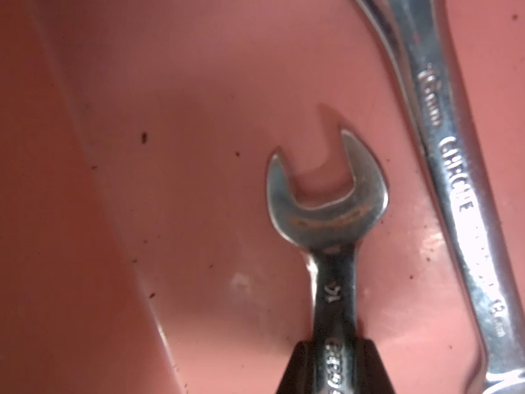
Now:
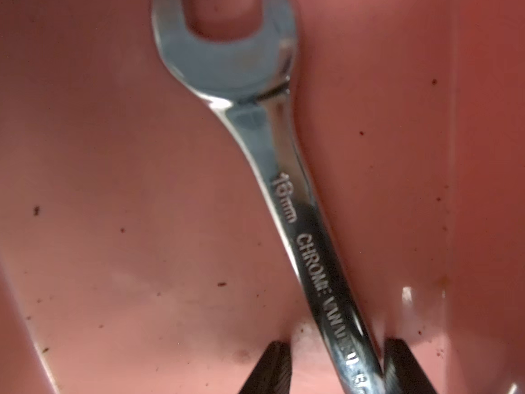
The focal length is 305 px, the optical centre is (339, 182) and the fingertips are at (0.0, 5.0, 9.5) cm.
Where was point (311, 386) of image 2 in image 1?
[432, 321]
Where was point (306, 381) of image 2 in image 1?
[428, 316]
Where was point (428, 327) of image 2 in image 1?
out of view
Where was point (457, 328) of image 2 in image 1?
out of view
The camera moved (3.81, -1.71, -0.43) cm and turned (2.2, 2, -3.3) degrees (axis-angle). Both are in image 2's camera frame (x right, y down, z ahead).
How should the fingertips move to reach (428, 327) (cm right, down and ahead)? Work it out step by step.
Same point in image 1: out of view, so can't triangulate
Depth ≈ 9.5 cm
Right of the camera ≈ 2.8 cm
Down from the camera ≈ 4.2 cm
Offset = (right, down, depth) − fingertips = (2.8, 4.2, 9.5) − (0.0, 5.0, 9.5) = (2.8, -0.8, 0.0) cm
Between the fingers? maybe
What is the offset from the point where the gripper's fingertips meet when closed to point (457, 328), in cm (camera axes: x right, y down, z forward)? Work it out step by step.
Same point in image 1: out of view, so can't triangulate
Depth ≈ 9.4 cm
Right of the camera ≈ 3.6 cm
Down from the camera ≈ 4.2 cm
Offset = (right, down, depth) − fingertips = (3.6, 4.2, 9.4) − (0.0, 5.0, 9.5) = (3.6, -0.8, -0.1) cm
Between the fingers? maybe
